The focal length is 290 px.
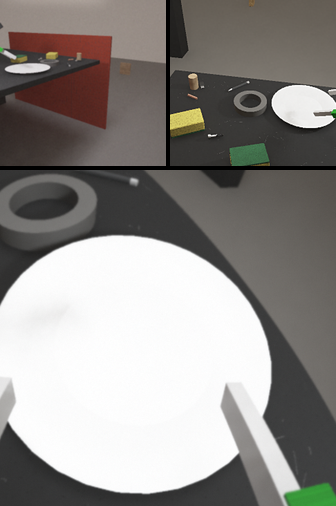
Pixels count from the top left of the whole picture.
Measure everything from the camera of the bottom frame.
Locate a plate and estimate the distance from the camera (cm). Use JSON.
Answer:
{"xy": [127, 362], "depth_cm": 22.2}

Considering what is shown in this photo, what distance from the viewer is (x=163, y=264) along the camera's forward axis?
0.894 feet

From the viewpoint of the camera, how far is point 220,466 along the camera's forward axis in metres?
0.185

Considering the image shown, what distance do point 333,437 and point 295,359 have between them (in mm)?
86

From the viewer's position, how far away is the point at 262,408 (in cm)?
21.6

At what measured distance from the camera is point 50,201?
0.303 meters

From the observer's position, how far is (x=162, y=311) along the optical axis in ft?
0.834

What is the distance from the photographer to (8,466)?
16.4cm

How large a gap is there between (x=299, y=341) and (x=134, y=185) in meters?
1.082

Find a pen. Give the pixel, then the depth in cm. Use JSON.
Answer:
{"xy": [106, 175], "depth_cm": 34.3}

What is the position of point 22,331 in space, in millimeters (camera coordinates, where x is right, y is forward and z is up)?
(-109, 202, 5)

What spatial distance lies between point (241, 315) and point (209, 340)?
39 mm

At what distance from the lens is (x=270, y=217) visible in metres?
1.695

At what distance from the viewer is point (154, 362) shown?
0.228 m

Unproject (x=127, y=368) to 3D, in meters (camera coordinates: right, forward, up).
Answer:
(-0.030, 0.220, -0.023)
